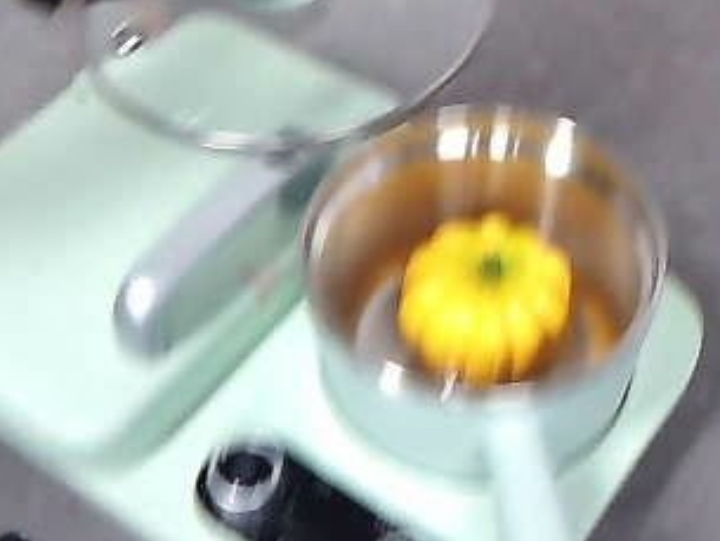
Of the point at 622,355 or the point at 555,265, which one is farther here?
the point at 555,265

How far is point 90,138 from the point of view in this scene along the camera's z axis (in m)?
0.57

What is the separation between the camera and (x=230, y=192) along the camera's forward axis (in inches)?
19.67

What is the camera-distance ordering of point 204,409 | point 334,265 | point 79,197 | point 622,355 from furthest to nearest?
point 79,197
point 204,409
point 334,265
point 622,355

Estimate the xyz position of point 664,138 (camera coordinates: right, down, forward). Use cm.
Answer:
(19.2, -8.4, 66.6)

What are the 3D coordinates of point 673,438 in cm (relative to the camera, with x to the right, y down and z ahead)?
(16.5, 8.8, 54.7)

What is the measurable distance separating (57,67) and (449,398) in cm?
43.8

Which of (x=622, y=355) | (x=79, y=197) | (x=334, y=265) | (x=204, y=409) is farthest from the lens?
(x=79, y=197)

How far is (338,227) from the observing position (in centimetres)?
47.4

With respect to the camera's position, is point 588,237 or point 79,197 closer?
point 588,237

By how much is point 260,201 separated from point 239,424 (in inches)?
4.16

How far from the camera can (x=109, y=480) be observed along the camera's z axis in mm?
492

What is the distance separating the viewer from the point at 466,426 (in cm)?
43.0

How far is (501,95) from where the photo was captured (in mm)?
696

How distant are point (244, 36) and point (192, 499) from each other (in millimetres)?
268

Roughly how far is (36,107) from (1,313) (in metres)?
0.24

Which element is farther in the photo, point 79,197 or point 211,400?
point 79,197

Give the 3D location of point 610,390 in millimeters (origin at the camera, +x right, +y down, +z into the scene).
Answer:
(107, 52, 449)

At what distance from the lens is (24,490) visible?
55.5 centimetres

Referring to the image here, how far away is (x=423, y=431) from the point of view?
1.453 ft

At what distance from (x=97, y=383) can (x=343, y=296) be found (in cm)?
11.6

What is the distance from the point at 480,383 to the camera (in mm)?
477

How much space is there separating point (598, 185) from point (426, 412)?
132mm
